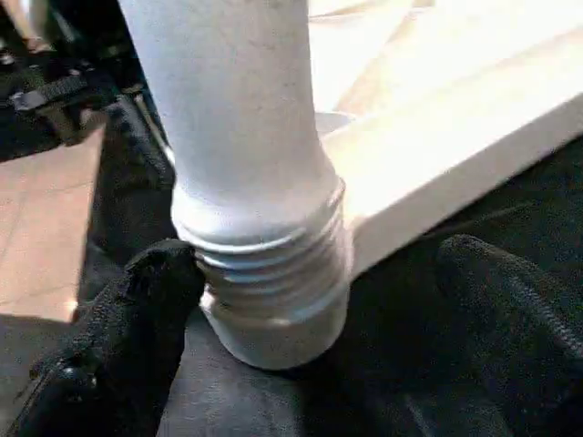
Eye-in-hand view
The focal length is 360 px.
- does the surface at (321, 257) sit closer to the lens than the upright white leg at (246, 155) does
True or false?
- false
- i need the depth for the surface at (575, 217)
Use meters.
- Estimated at 0.191 meters.
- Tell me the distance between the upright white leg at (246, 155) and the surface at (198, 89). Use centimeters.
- That's roughly 1.7 centimeters.
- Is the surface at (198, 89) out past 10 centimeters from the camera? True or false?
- false
